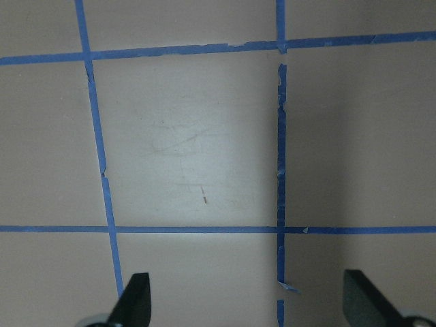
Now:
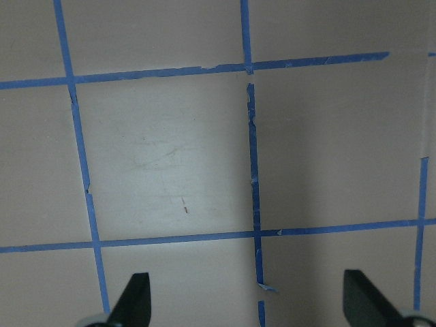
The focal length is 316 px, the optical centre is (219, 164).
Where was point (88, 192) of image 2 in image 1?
[105, 176]
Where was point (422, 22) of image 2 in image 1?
out of view
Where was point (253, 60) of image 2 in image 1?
[286, 38]
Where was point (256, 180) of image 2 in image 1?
[283, 173]
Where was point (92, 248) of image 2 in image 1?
[107, 234]
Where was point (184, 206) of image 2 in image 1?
[204, 195]
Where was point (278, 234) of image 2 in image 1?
[304, 232]
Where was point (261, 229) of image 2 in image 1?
[286, 225]
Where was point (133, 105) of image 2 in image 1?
[153, 85]
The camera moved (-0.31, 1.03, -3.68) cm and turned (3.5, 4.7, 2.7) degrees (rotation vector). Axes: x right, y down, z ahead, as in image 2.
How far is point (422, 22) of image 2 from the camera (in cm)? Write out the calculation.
Same point in image 1: out of view, so can't triangulate
Depth ≈ 40.6 cm
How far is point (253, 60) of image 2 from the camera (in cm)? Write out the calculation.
Same point in image 1: (286, 38)
Lens distortion: small
Without the rotation = (286, 38) rotated by (-3.5, -4.7, -2.7) degrees = (253, 59)
Disparity in y = 59 − 60 = -1 px, too small to triangulate
Depth ≈ 41.7 cm
